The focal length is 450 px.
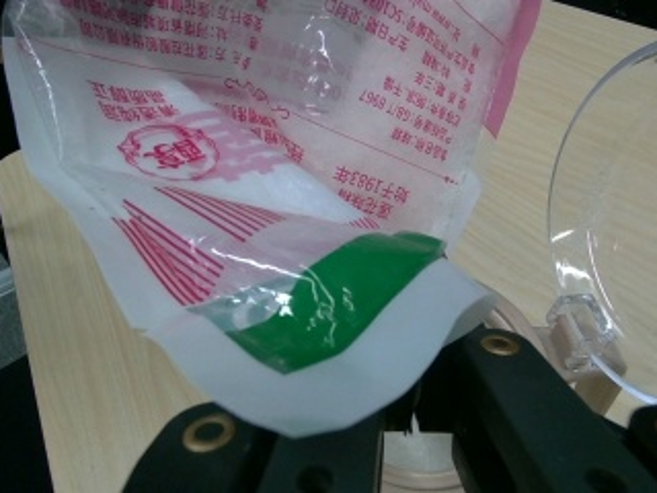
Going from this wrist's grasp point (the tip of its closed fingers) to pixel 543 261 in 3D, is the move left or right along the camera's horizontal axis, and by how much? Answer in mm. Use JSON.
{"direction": "right", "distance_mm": 116}

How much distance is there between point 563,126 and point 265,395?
1.197 feet

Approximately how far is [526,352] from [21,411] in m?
0.432

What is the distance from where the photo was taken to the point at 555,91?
14.92 inches

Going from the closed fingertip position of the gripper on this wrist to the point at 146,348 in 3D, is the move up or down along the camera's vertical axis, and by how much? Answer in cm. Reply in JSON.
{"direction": "down", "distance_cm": 5.5}

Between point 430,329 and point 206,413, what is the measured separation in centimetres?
3.7

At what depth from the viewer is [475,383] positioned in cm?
6.8

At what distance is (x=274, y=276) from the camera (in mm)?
77

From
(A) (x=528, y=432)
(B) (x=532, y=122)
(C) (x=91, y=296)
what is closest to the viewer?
(A) (x=528, y=432)

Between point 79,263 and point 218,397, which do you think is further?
point 79,263

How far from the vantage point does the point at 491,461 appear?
65mm

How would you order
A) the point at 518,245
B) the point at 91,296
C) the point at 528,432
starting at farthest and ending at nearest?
the point at 91,296 → the point at 518,245 → the point at 528,432

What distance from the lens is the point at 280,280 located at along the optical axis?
0.077 metres

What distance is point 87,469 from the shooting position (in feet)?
0.769

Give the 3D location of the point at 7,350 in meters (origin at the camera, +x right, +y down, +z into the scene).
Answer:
(-0.766, 0.248, 1.114)

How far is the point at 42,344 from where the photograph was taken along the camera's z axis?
11.59 inches

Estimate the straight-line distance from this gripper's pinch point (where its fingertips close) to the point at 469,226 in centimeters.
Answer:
20.0

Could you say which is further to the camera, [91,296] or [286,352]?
[91,296]

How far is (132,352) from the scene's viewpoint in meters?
0.277

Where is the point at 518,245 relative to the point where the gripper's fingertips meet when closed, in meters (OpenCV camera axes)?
(0.105, -0.007, 0.165)

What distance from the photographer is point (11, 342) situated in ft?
3.711

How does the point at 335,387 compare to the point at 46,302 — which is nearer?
the point at 335,387

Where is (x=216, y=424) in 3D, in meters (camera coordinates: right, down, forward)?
(-0.015, 0.024, 0.062)

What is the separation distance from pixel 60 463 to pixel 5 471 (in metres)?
0.151

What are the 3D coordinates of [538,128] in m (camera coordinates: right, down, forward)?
(0.170, -0.096, 0.349)

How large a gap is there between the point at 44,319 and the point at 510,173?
339 millimetres

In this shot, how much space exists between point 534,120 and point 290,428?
0.367m
